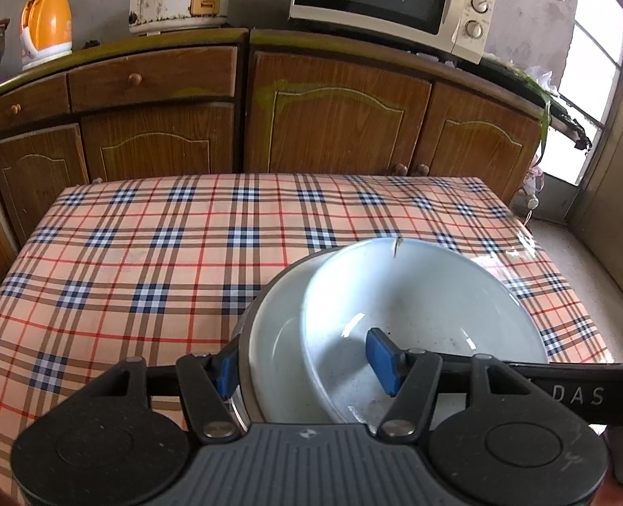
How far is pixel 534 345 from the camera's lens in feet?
0.402

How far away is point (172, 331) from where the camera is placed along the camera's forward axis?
26.8 centimetres

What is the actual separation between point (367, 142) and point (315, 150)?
0.377 feet

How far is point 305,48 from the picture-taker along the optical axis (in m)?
0.485

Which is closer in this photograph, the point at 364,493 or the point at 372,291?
the point at 364,493

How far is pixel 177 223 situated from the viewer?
38.5 centimetres

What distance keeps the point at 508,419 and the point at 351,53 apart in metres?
0.613

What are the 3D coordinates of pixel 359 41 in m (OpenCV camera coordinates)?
(0.092, -0.415, 0.485)

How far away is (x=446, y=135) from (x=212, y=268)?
59.6 centimetres

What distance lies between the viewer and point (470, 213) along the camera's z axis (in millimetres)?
533

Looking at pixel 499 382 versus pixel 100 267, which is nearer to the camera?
pixel 499 382

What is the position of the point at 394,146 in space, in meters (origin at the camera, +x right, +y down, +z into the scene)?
(0.187, -0.240, 0.637)

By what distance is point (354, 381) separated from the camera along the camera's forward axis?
5.40 inches

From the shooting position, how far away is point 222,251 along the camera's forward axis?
1.176ft

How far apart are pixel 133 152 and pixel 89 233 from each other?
0.315 metres

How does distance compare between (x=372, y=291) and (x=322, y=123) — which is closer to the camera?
(x=372, y=291)

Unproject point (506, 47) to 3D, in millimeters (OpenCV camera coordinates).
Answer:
(803, -866, 847)

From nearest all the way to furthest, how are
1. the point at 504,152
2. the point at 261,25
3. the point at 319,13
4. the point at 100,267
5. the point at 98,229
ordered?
the point at 100,267
the point at 98,229
the point at 319,13
the point at 504,152
the point at 261,25

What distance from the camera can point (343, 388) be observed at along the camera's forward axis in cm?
13.3

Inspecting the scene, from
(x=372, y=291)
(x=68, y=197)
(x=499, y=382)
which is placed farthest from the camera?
(x=68, y=197)

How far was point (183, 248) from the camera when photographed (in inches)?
13.95

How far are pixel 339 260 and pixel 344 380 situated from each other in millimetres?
58
